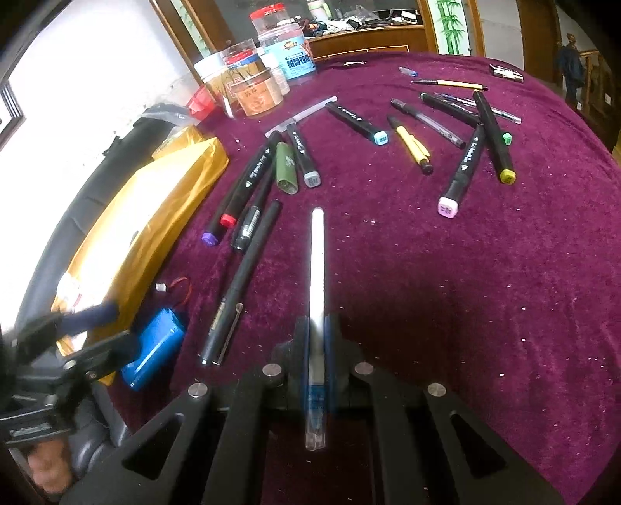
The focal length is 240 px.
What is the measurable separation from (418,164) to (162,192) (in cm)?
35.4

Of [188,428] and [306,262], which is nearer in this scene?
[188,428]

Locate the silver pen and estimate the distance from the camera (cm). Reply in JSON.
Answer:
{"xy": [317, 272], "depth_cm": 14.3}

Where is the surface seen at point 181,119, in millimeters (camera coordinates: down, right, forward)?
(-806, -739, 1024)

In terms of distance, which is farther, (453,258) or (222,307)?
(222,307)

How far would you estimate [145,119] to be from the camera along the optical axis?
3.227ft

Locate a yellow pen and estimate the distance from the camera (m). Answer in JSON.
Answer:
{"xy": [413, 146], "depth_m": 0.182}

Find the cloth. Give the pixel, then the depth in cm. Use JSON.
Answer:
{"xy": [466, 311], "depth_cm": 10.7}

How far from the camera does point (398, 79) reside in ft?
1.05

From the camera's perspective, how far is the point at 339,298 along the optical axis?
13.7 cm

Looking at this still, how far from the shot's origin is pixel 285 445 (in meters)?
0.10

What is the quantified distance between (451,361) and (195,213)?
0.889 ft

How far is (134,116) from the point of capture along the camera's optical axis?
101.1cm

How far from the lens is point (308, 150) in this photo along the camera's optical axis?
0.23 metres

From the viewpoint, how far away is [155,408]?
12.5 centimetres

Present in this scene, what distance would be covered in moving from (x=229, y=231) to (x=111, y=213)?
0.30 metres

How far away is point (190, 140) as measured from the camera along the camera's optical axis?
36.1cm

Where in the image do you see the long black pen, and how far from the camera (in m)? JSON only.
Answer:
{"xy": [245, 280], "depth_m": 0.158}

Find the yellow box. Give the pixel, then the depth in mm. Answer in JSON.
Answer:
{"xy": [155, 218], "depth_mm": 195}

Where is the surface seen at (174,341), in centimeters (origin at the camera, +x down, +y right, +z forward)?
(5.6, -9.8, 14.2)

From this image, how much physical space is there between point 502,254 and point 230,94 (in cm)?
52.9

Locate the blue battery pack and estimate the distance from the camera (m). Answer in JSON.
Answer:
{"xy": [153, 352], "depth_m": 0.132}

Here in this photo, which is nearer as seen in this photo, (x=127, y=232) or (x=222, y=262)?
(x=222, y=262)
